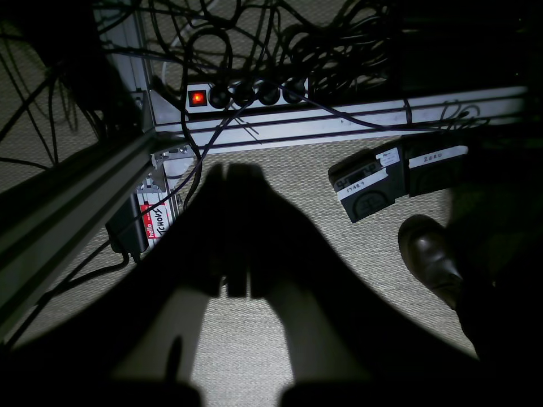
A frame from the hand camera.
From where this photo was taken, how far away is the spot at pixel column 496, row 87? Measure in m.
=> around 0.527 metres
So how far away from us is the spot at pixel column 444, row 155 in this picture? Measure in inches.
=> around 22.6 inches
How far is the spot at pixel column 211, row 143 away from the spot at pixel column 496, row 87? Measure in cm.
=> around 47.0 centimetres
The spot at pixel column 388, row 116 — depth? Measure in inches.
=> around 20.8 inches
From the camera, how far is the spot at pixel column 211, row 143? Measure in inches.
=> around 20.8 inches
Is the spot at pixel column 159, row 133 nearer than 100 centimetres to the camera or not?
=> yes
